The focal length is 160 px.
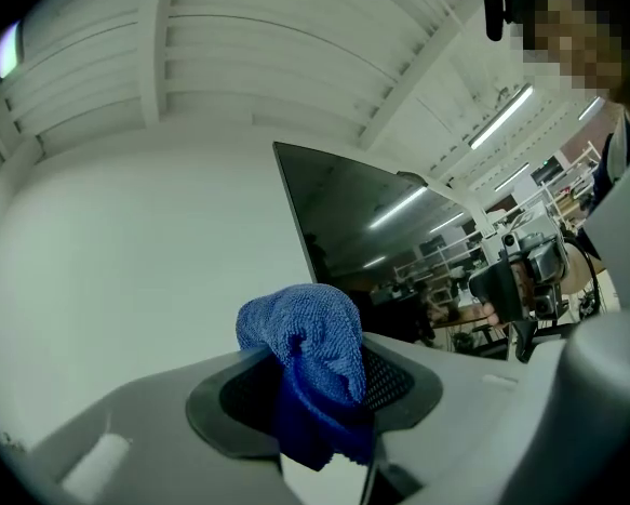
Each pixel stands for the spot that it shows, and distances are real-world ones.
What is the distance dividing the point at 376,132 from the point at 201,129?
1430 mm

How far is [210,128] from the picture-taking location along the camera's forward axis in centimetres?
80.4

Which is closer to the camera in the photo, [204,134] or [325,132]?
[204,134]

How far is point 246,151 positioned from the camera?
2.722 ft

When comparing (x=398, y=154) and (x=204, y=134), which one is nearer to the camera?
(x=204, y=134)

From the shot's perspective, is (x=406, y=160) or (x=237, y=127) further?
(x=406, y=160)

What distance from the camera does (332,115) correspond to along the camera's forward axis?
3.860 ft

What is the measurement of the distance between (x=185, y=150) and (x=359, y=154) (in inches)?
53.25

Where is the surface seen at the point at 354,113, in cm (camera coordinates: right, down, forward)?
(36.1, -125.7, 119.0)

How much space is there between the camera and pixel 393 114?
3.550 feet

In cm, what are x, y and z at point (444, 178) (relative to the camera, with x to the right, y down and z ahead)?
(252.0, -144.7, 254.2)

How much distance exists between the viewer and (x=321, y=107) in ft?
3.581

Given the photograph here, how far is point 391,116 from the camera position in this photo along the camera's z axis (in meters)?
1.103

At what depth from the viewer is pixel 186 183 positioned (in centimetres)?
60.7

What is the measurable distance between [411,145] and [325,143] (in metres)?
1.283

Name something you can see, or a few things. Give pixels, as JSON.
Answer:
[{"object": "TV", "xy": [364, 212]}, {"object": "cloth", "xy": [307, 330]}]

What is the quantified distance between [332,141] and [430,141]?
1485mm

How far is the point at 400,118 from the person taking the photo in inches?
50.83
